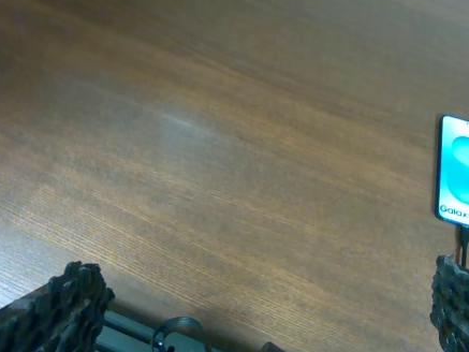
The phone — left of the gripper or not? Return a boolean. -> false
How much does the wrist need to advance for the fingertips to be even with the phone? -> 32 cm
